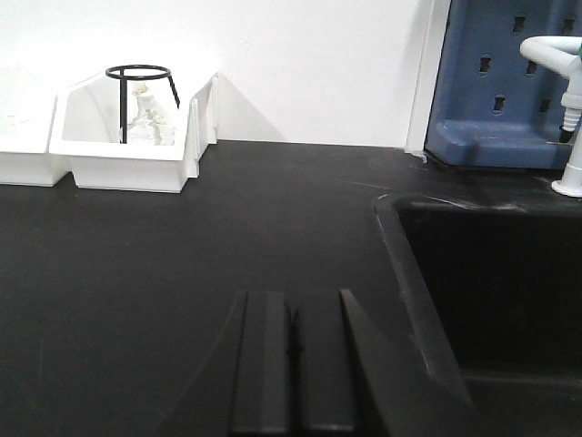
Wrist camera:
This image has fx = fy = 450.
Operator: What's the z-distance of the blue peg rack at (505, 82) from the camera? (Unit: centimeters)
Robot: The estimated depth of the blue peg rack at (505, 82) from the camera is 67.8 cm.
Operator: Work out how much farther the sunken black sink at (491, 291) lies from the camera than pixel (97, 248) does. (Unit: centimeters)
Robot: The front-to-back separation from pixel (97, 248) back to the sunken black sink at (491, 291) is 16.1 cm.
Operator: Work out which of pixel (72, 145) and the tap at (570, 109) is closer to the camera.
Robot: When pixel (72, 145) and the tap at (570, 109) are compared by distance to the camera, the closer is the tap at (570, 109).
